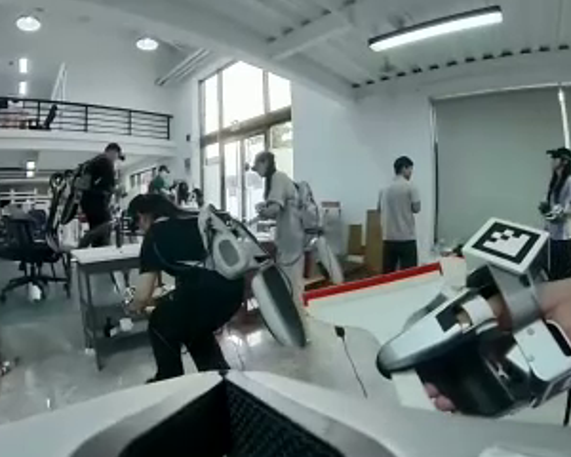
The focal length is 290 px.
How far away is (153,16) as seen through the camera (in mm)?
1859

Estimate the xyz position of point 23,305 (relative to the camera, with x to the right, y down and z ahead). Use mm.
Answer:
(-2025, 623, 1636)

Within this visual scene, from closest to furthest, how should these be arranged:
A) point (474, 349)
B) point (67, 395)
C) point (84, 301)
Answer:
point (474, 349)
point (67, 395)
point (84, 301)

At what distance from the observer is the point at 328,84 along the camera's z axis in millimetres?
3780

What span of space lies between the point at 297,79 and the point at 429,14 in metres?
1.634

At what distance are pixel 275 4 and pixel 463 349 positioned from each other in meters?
2.912

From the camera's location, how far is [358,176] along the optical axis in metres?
4.572

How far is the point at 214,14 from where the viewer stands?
2.277 metres

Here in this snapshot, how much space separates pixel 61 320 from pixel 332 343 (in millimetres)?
2080

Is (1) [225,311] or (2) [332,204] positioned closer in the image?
(1) [225,311]

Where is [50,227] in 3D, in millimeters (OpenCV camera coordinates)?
(-2015, -18, 1973)

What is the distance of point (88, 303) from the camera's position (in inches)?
60.50

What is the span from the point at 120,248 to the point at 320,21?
270.4 centimetres

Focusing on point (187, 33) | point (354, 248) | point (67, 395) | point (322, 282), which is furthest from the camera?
point (354, 248)

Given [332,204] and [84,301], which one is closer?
[84,301]

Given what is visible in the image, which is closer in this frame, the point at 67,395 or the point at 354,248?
the point at 67,395

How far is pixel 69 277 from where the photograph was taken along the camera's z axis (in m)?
2.227

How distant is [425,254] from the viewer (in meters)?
4.113

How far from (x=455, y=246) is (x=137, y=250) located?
13.049 ft

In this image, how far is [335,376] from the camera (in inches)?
71.55

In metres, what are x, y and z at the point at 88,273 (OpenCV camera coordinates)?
(-1.194, 0.279, 1.486)

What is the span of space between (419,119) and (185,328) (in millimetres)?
4089

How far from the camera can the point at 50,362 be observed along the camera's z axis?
4.718 ft
